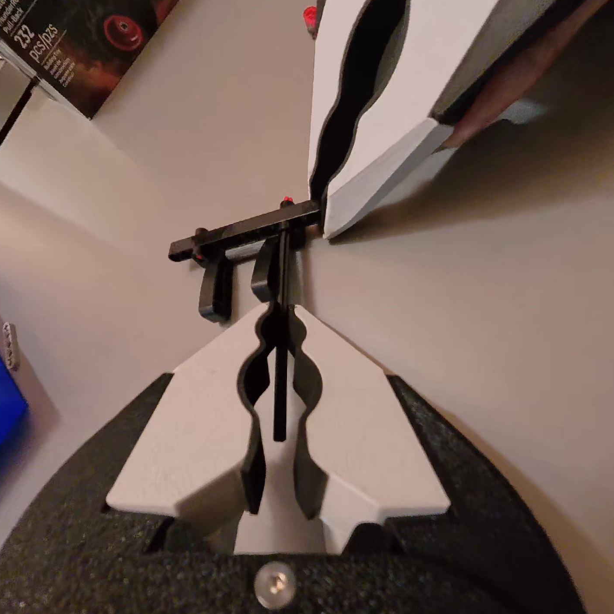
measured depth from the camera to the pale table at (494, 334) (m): 0.130
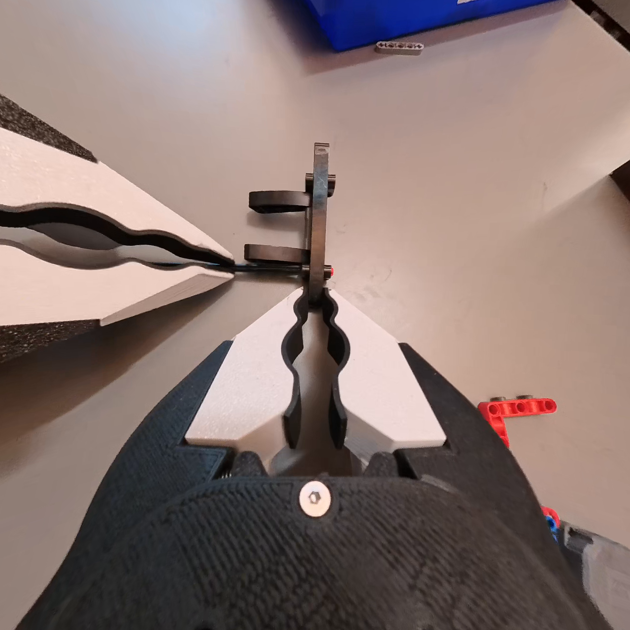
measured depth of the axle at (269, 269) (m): 0.151
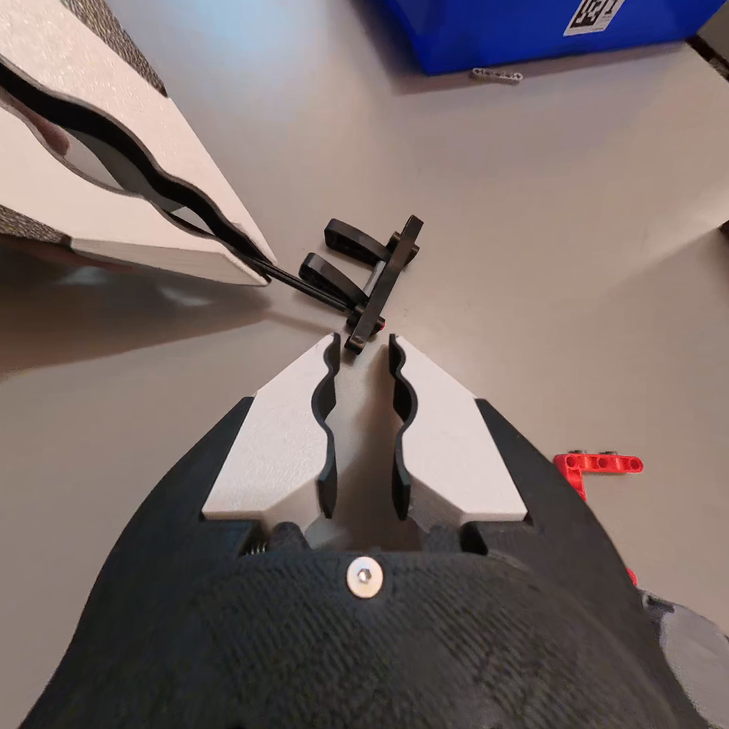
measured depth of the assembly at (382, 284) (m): 0.155
